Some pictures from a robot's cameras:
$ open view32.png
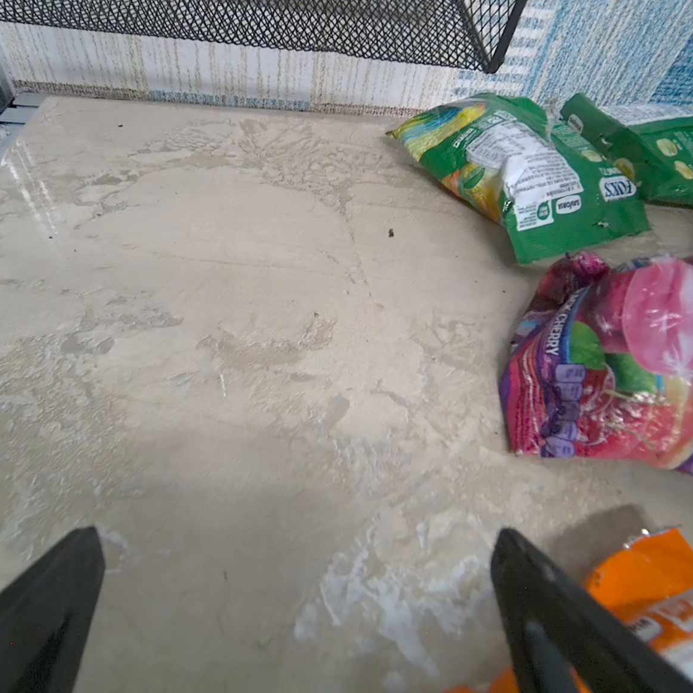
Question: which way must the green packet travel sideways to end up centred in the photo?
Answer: Left.

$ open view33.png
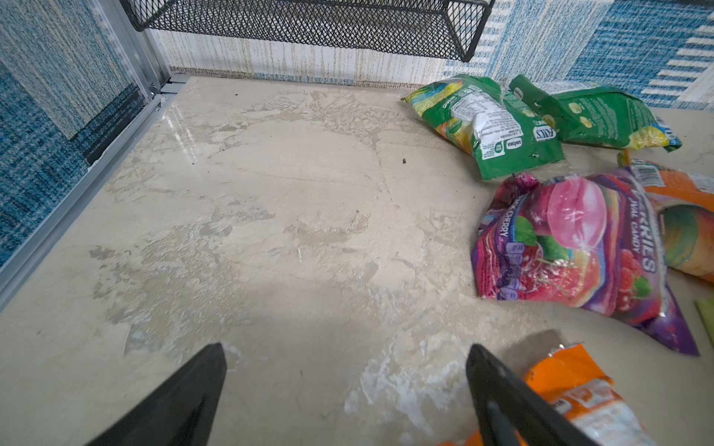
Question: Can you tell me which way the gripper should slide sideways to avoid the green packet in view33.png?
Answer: Left.

